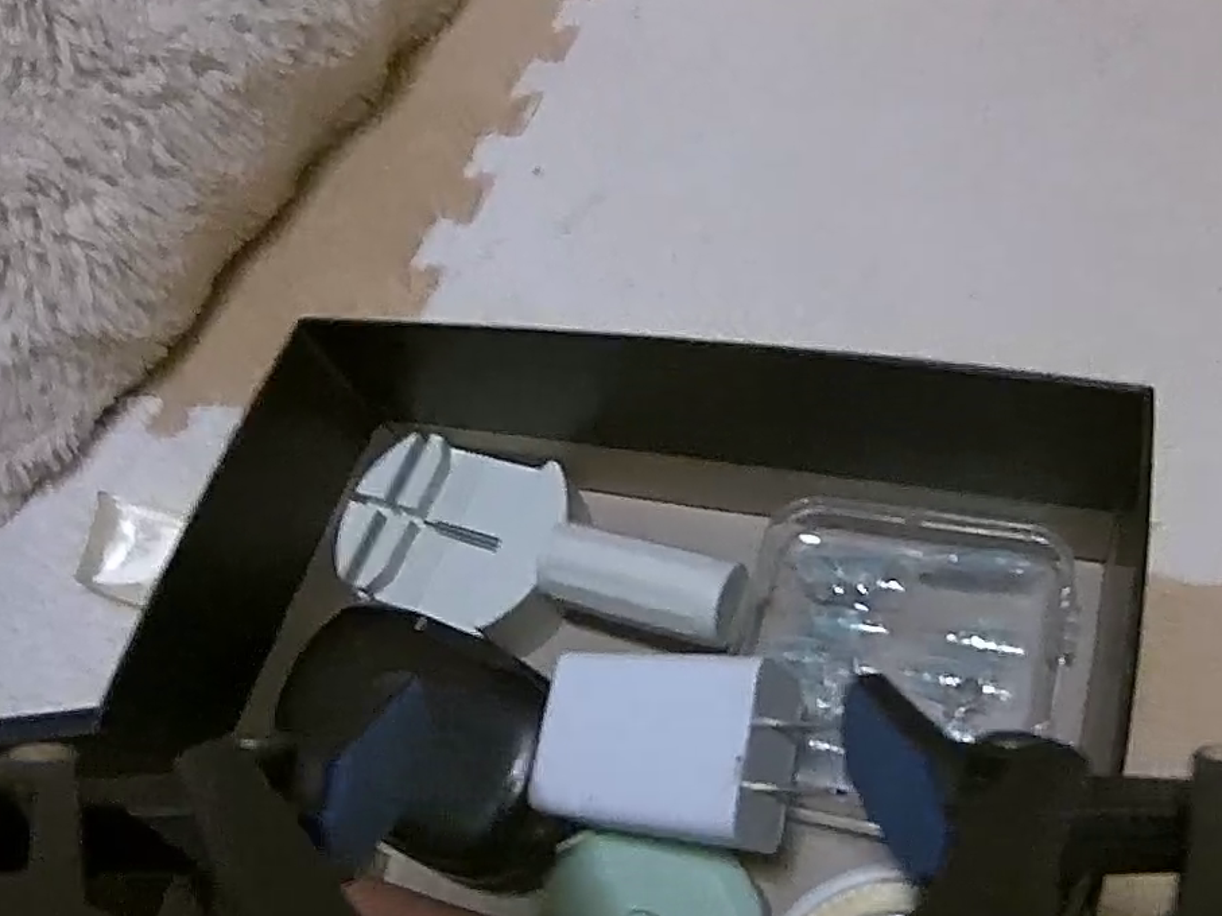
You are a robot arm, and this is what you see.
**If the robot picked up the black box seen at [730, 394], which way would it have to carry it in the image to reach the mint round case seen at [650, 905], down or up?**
down

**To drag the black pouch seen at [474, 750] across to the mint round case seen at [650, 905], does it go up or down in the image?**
down

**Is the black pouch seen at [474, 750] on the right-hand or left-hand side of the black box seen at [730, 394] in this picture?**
left

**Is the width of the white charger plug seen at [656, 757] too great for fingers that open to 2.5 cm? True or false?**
true

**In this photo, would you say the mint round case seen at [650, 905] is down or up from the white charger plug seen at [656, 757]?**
down

